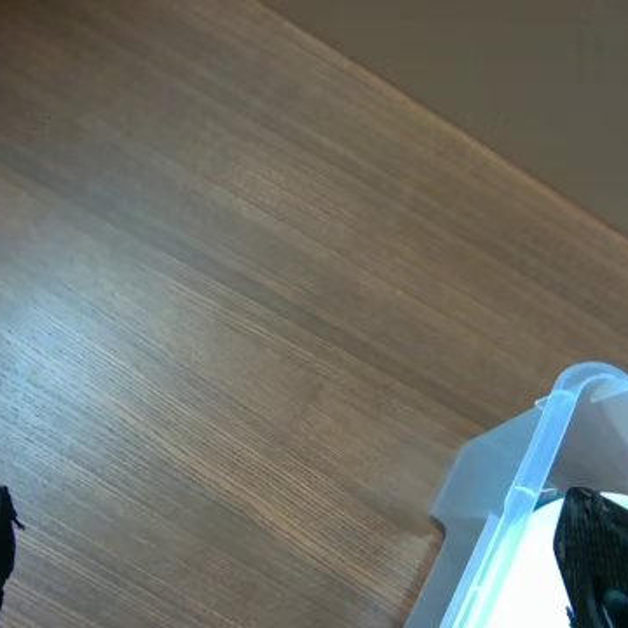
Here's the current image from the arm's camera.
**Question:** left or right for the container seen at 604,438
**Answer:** right

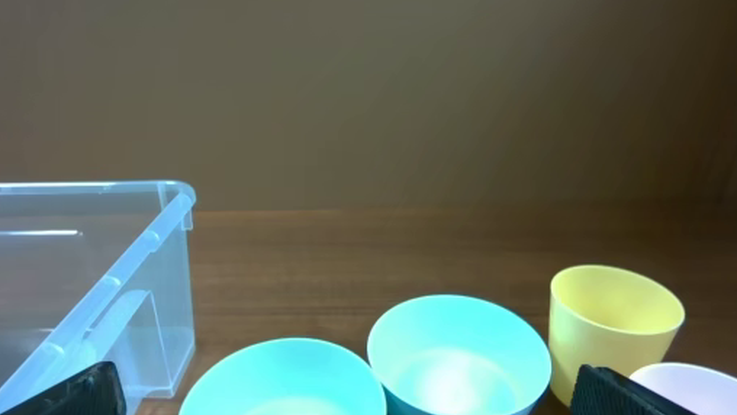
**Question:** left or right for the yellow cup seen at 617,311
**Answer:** right

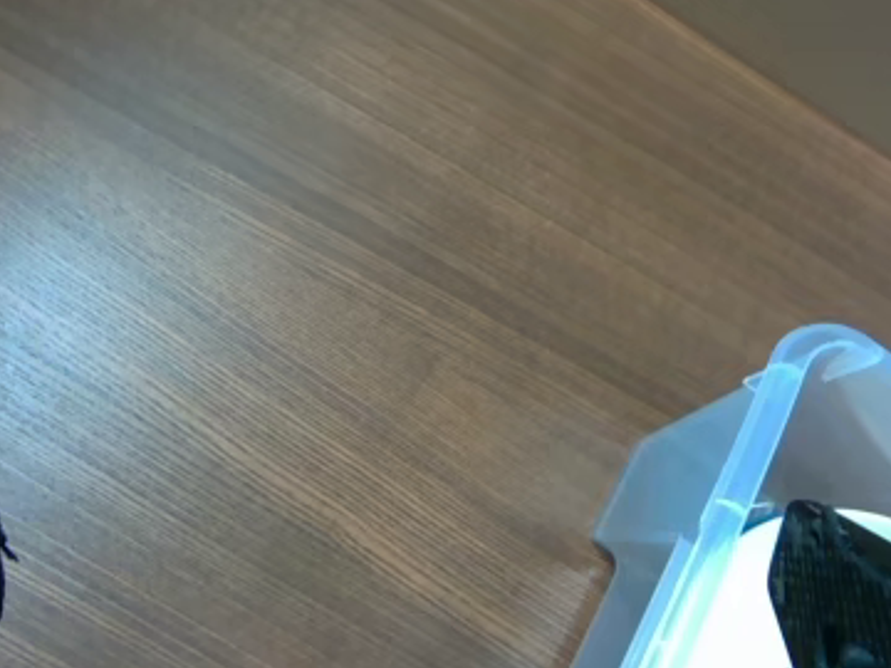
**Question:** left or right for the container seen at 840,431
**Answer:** right

